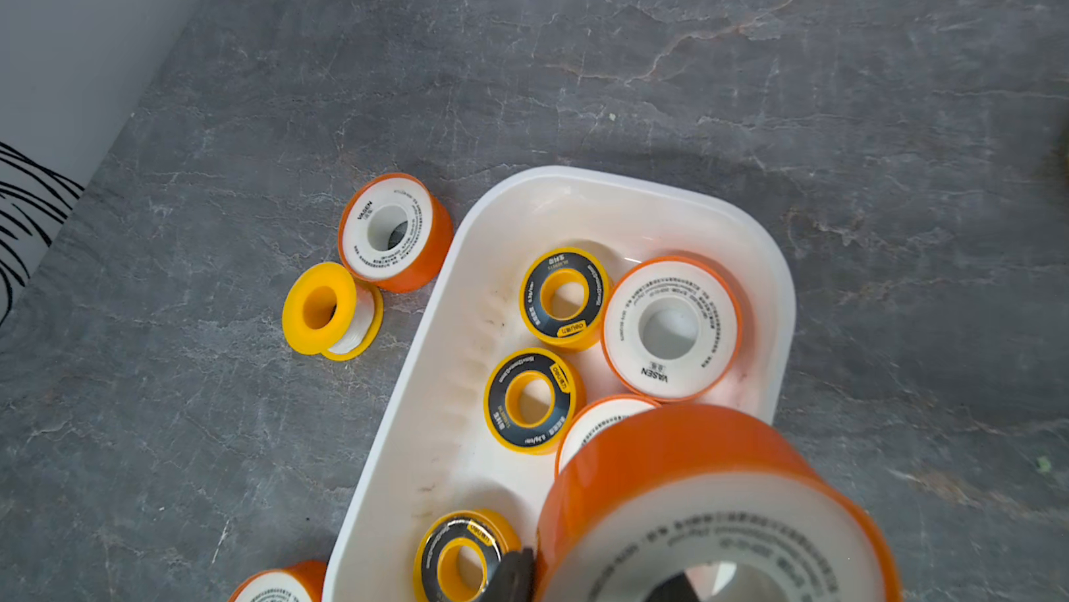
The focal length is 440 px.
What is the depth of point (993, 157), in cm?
23.6
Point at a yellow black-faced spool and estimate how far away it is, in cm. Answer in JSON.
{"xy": [479, 530], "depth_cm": 23.0}
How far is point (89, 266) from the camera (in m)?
0.39
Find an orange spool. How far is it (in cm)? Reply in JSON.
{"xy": [396, 231], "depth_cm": 31.3}
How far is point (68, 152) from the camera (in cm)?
42.2
